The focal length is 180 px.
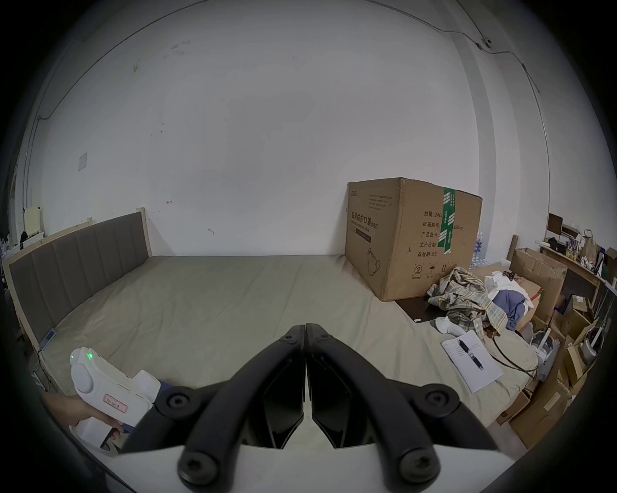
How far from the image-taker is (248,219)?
1143 millimetres

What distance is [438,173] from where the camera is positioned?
46.23 inches

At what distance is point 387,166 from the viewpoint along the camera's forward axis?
1.131 metres

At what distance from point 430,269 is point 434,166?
1007mm

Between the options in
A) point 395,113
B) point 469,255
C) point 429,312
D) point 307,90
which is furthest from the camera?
point 395,113

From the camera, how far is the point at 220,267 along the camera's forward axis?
38.26 inches

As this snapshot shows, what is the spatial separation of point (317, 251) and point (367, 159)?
72.8cm

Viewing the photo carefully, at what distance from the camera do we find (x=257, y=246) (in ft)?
3.940

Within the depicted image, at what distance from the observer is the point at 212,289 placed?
0.735 m

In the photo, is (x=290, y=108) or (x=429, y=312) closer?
(x=429, y=312)

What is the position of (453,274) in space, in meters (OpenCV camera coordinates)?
(0.654, 0.122, 0.648)

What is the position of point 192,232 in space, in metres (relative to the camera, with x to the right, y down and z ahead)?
(-0.821, -0.103, 1.117)

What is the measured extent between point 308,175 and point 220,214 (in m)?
0.624

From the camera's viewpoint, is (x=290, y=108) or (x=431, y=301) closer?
(x=431, y=301)

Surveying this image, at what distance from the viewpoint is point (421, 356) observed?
40.2cm

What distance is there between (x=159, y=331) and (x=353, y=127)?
147.0 cm

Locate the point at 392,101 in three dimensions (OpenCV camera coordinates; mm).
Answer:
(616, -1072, 973)

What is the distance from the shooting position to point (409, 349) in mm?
437

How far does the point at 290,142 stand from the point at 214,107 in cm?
60.2

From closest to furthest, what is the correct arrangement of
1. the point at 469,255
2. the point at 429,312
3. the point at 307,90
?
the point at 429,312, the point at 469,255, the point at 307,90

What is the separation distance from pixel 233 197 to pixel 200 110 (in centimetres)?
69.7

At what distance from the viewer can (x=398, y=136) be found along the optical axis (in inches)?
41.93
